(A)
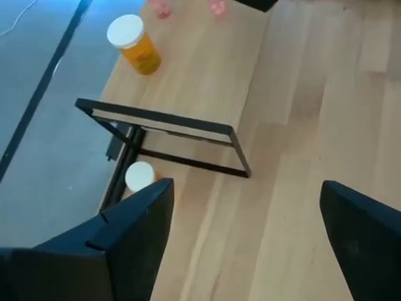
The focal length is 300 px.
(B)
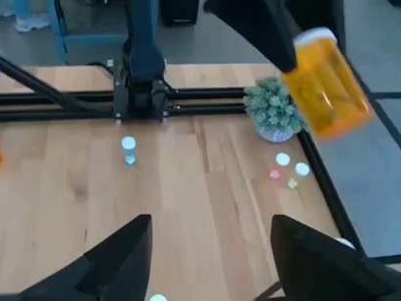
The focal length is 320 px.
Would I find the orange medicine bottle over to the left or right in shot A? left
